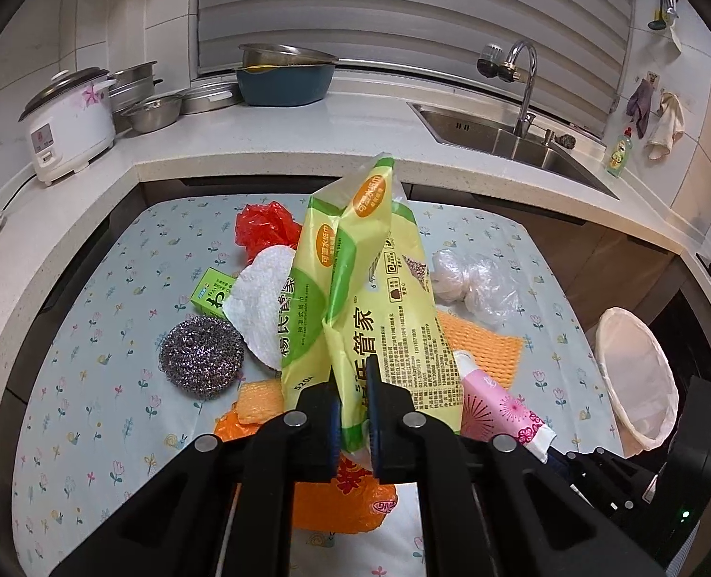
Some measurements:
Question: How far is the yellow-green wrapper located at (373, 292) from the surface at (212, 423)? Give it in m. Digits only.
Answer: 0.173

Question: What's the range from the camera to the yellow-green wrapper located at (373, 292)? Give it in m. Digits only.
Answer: 0.149

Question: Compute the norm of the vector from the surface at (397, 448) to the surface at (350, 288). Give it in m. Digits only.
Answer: 0.066

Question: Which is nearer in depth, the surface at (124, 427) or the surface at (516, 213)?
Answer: surface at (124, 427)

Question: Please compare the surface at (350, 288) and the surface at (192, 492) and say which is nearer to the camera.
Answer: surface at (192, 492)

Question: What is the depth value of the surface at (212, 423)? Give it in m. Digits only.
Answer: 0.199

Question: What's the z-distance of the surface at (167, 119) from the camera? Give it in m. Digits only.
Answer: 0.524

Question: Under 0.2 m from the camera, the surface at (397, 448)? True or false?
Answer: true

